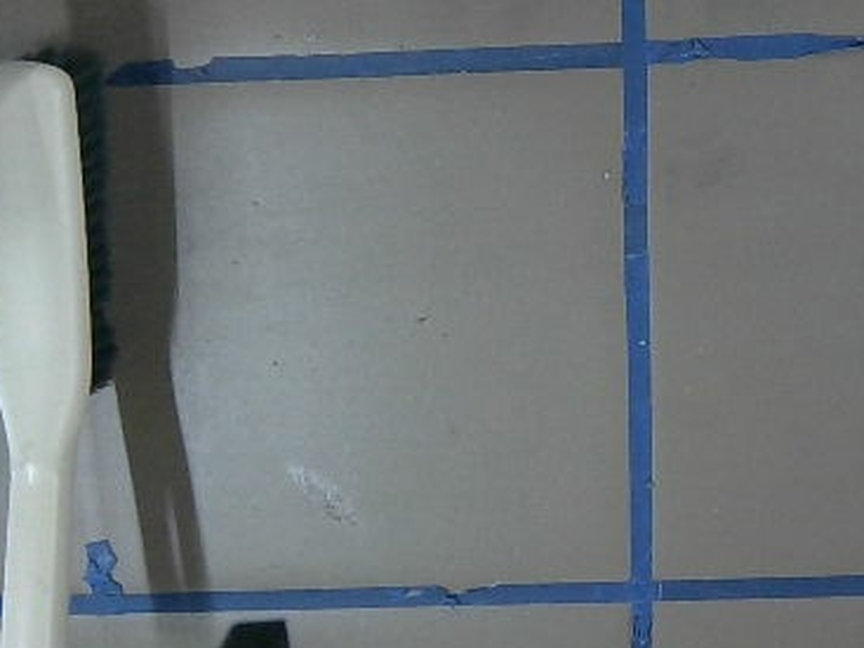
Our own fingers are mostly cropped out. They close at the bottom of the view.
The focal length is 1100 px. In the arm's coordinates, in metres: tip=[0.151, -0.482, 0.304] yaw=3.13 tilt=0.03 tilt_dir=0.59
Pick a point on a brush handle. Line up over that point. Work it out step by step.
Brush handle: pixel (36, 592)
Where the gripper would land: (580, 288)
Gap right in the image ≈ -0.211 m
Gap up in the image ≈ -0.102 m
Image right, in the arm's axes = (cos(yaw), sin(yaw)) = (cos(3.13), sin(3.13)) = (-1.000, 0.012)
Image up, in the arm's axes = (-sin(yaw), cos(yaw)) = (-0.012, -1.000)
Move = gap right × image right + gap up × image up = -0.211 × (-1.000, 0.012) + (-0.102) × (-0.012, -1.000) = (0.212, 0.099) m
New position = tip + move = (0.151, -0.482) + (0.212, 0.099) = (0.363, -0.383) m
Length of the move = √(0.212² + 0.099²) = 0.234 m
Lined up already (within 0.02 m)? 0.234 ≥ 0.02, so no
